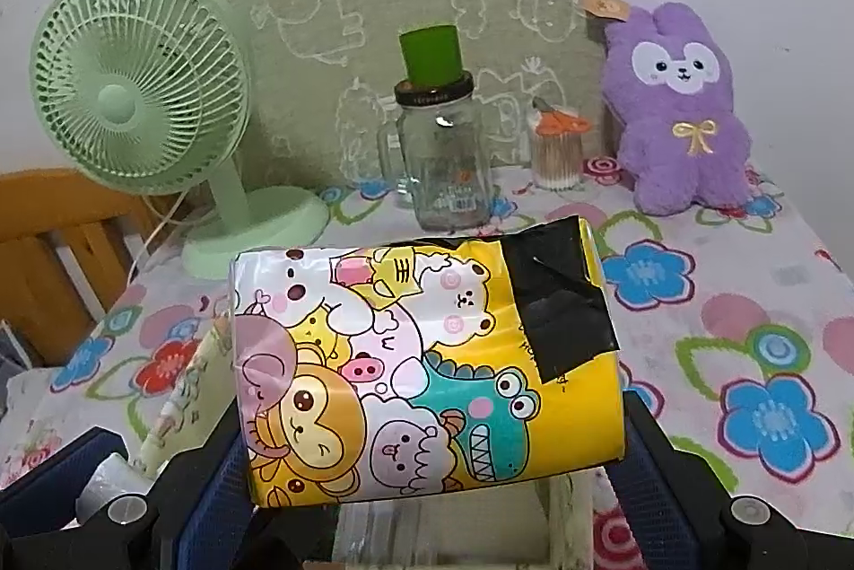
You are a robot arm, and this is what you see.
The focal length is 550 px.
length of the yellow cartoon tissue pack at (421, 368) ... 3 inches.
the green fan at (136, 60) or the yellow cartoon tissue pack at (421, 368) nearer camera ... The yellow cartoon tissue pack.
direct distance the green fan at (136, 60)–the purple plush at (684, 144) ... 19 inches.
the yellow cartoon tissue pack at (421, 368) measured width ... 2 inches.
